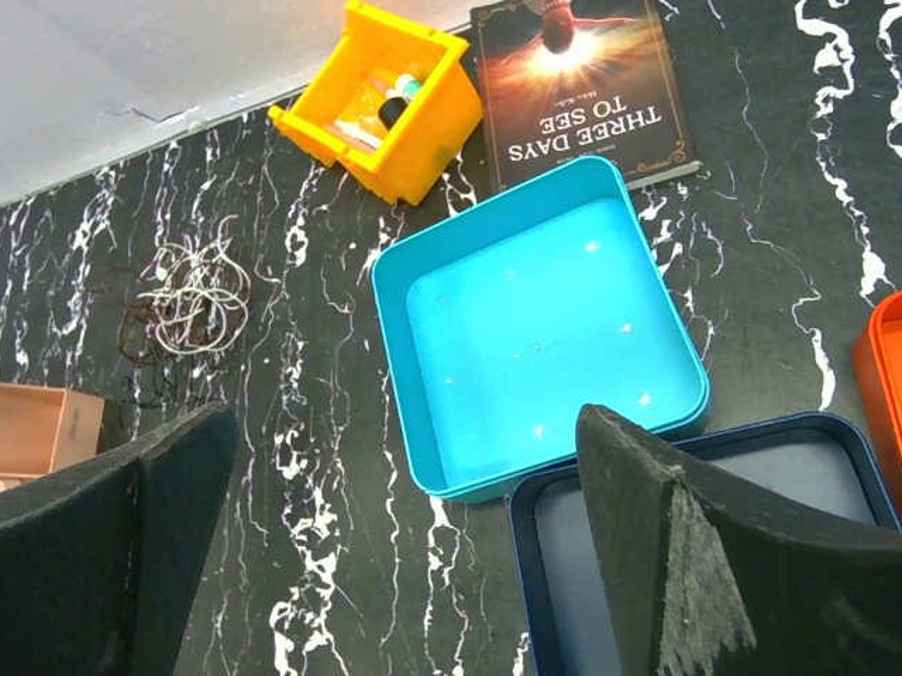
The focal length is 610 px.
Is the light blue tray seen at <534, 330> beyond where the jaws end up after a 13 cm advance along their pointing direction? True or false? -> True
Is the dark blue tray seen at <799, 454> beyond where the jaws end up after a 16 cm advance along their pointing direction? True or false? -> False
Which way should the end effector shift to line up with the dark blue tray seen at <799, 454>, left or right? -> Should be right.
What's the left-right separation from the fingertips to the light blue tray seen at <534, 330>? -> My estimate is 3.2 in right.
